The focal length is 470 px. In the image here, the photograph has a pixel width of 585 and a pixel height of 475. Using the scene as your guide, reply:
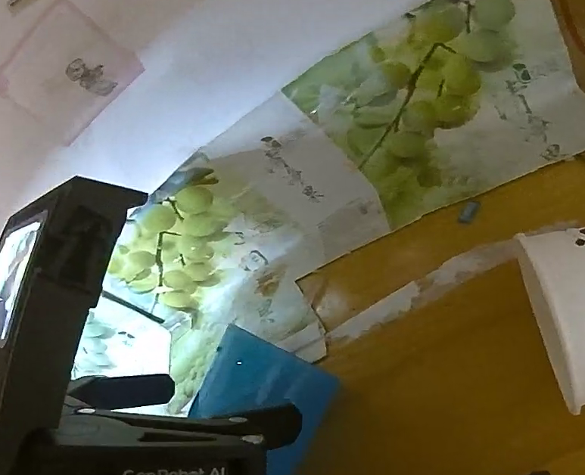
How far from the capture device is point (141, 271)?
0.346 meters

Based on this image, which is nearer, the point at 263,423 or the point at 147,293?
the point at 263,423

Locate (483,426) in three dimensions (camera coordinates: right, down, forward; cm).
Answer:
(8.5, 8.3, 18.4)

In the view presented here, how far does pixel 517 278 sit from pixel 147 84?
0.734 feet

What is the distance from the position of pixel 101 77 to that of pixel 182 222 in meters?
0.120

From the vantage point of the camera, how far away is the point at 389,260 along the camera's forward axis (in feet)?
0.908

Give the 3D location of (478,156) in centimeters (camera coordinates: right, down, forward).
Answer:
(11.3, -5.5, 27.5)

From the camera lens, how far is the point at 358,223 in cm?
30.9

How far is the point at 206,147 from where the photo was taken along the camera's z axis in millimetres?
280

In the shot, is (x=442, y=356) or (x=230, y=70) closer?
(x=442, y=356)

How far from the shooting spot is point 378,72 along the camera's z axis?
253 mm

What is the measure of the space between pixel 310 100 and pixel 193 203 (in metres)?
0.103

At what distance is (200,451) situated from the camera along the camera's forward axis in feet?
0.441

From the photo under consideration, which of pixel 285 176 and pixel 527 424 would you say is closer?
pixel 527 424

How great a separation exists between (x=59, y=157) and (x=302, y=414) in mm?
216

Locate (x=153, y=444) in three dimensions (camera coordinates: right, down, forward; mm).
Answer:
(-45, 61, 130)

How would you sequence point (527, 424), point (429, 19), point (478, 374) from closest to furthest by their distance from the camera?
point (527, 424) < point (478, 374) < point (429, 19)

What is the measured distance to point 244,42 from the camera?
0.776 feet

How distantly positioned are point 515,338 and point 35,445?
0.665 ft

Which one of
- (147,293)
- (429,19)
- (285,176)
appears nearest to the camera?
(429,19)

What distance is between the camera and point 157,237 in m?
0.325

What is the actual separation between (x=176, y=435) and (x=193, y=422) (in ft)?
0.059

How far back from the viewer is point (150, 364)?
39.1cm
